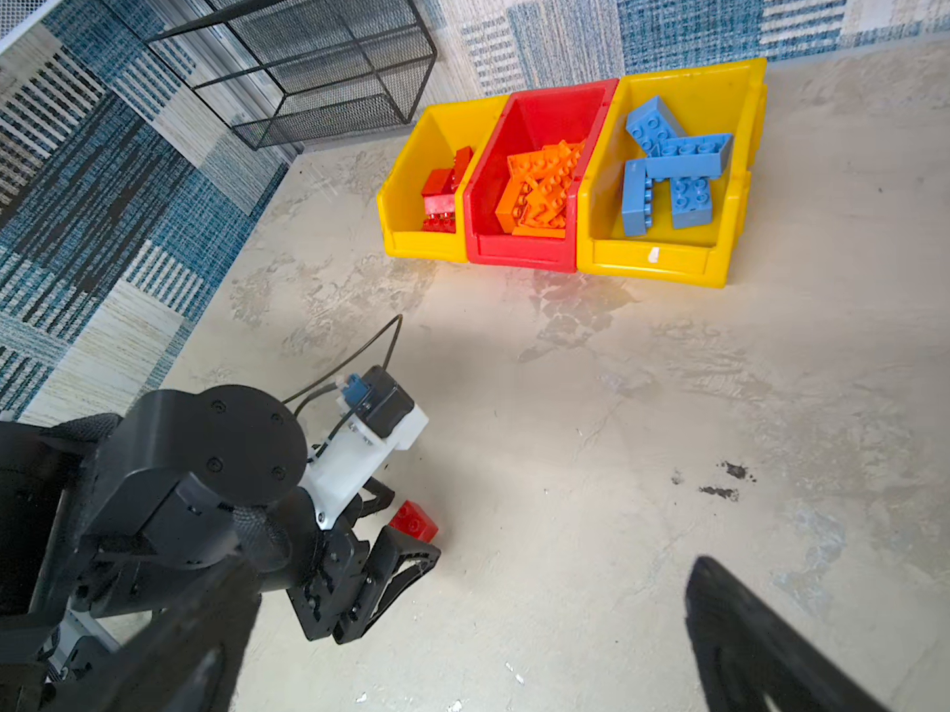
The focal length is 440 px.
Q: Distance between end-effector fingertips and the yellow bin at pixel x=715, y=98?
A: Approximately 17.7 in.
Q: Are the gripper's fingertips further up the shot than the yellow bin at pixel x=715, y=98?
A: No.
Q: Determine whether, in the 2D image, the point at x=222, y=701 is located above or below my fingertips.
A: Below.
